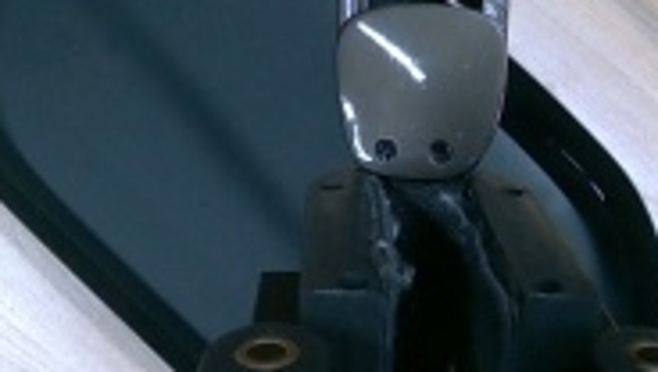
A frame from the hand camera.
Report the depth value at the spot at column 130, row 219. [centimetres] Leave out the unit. 28.8
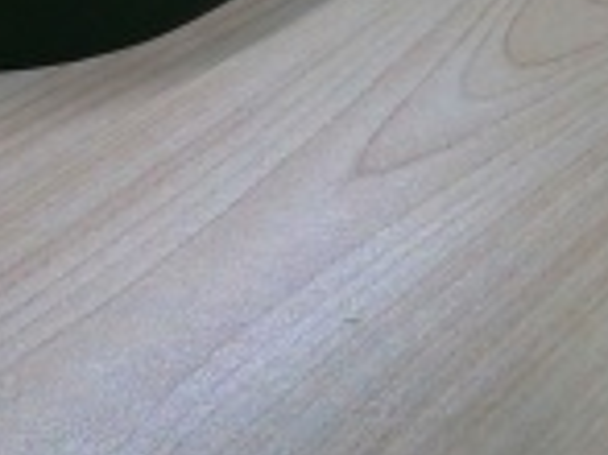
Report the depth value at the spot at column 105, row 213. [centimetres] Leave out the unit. 15.8
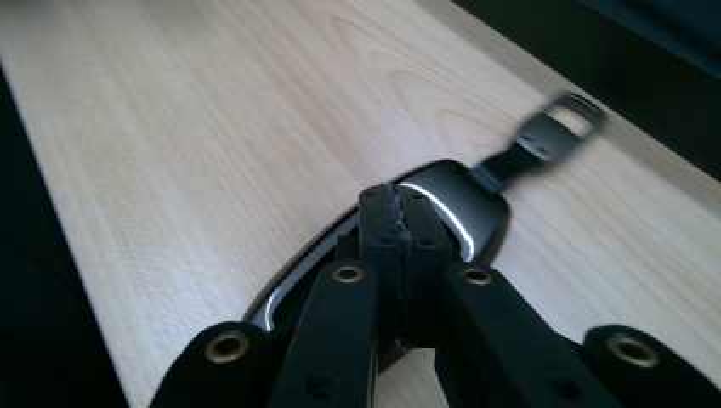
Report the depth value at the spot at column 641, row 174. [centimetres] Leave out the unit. 13.3
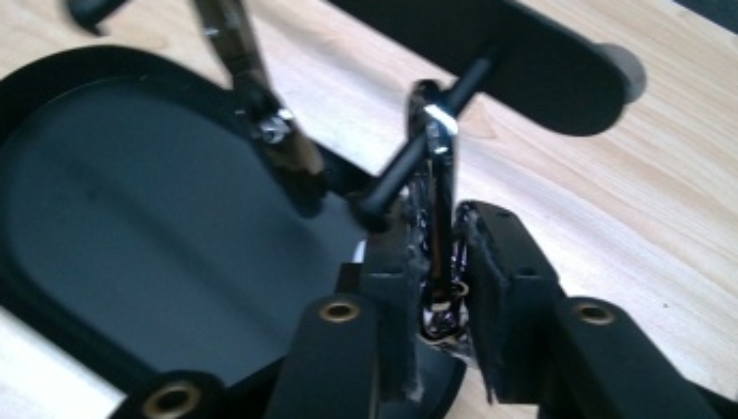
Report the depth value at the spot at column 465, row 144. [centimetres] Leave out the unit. 29.3
